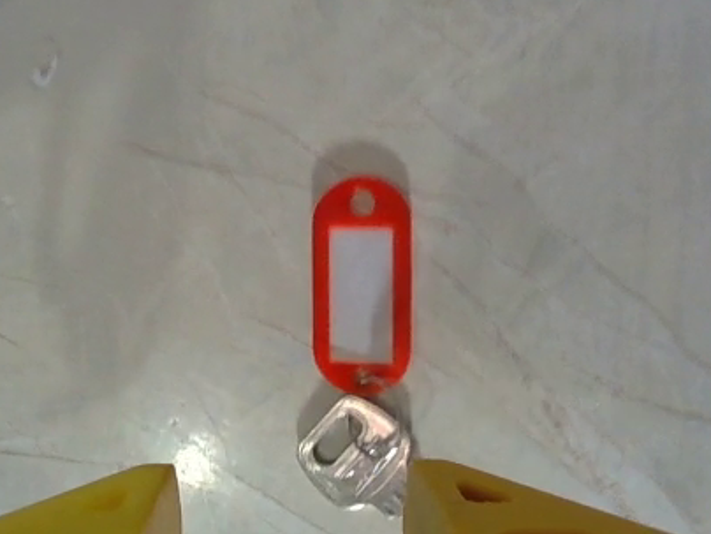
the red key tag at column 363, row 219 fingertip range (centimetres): 8
